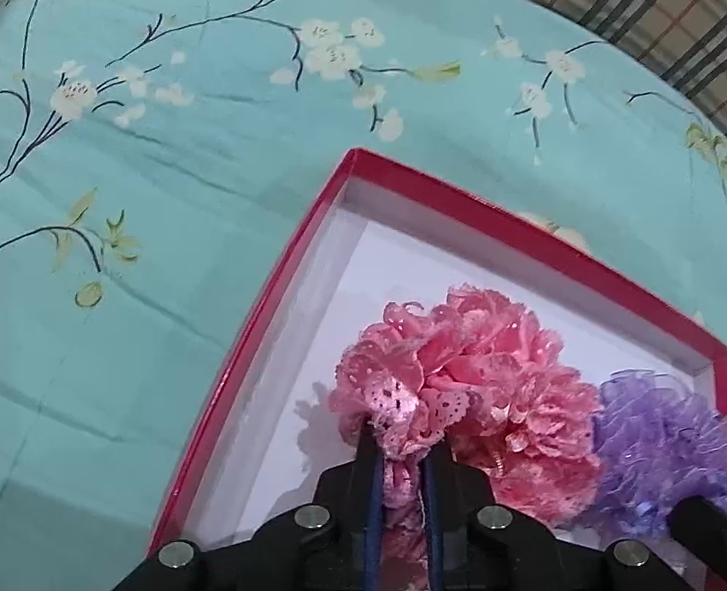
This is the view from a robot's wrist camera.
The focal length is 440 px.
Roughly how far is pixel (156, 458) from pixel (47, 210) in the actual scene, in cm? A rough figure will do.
roughly 11 cm
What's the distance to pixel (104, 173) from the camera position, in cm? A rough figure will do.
roughly 16 cm
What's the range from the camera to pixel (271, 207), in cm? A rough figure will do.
roughly 17 cm
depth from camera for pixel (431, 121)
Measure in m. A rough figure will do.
roughly 0.19 m
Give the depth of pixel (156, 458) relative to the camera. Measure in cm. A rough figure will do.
roughly 12 cm
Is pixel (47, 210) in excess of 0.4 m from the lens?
nope
